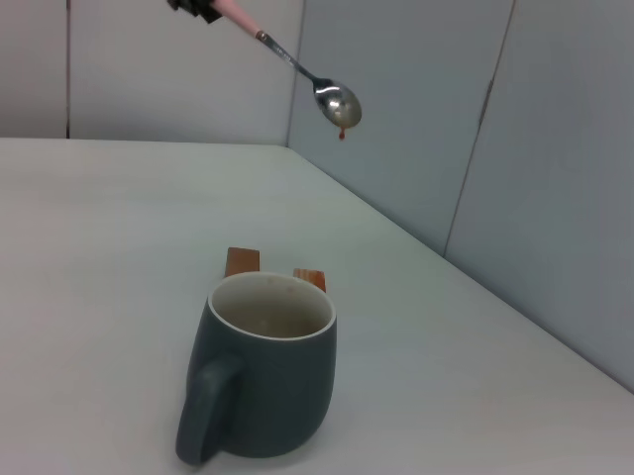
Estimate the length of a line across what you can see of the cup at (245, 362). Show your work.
True size ≈ 8.7 cm
Edge pixels: (192, 353), (333, 377)
Size in pixels = √((333 − 192)² + (377 − 353)²) = 143 px
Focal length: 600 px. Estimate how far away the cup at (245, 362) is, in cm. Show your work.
Depth = focal length × true size / size in pixels = 600 × 8.7 / 143 = 36.5 cm
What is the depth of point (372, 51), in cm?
80.2
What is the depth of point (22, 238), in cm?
56.2
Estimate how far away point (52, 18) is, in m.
0.825
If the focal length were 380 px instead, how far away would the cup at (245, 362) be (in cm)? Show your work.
Depth = focal length × true size / size in pixels = 380 × 8.7 / 143 = 23.1 cm
